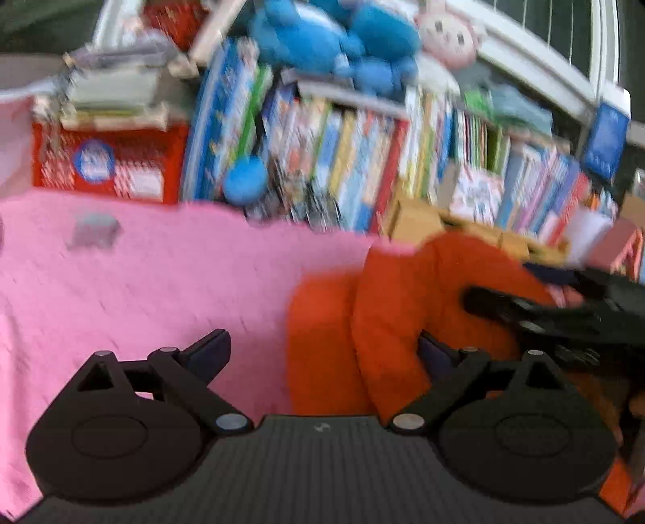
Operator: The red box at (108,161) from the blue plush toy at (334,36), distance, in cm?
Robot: 43.5 centimeters
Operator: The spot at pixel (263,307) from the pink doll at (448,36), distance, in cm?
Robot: 61.0 centimeters
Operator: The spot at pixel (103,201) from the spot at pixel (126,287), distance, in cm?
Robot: 26.8 centimeters
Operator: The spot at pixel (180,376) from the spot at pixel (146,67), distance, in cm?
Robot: 45.5 centimeters
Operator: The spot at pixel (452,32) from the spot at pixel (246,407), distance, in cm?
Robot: 69.2 centimeters
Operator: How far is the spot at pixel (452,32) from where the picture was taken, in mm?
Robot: 438 millimeters
